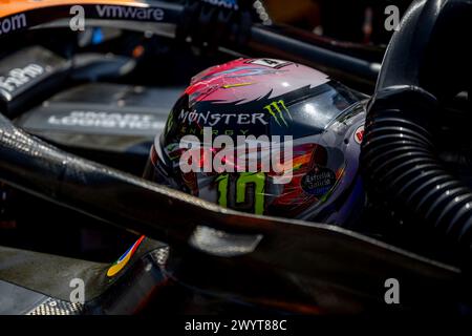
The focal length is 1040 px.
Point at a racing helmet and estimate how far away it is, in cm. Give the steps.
Pixel: (262, 132)
Endpoints: (164, 130), (359, 153)
Apparent size = sqrt((359 - 164)^2 + (153 - 130)^2) = 196 px
Actual size: about 28.3 cm
Depth = focal length * actual size / apparent size = 1040 * 28.3 / 196 = 150.2 cm
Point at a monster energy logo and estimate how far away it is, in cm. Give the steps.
Pixel: (279, 112)
Endpoints: (271, 103), (287, 126)
Apparent size = sqrt((287 - 271)^2 + (126 - 103)^2) = 28 px
Actual size: about 4.1 cm
Depth = focal length * actual size / apparent size = 1040 * 4.1 / 28 = 152.3 cm
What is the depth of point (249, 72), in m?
1.566
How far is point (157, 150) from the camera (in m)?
1.604
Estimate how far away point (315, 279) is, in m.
1.213
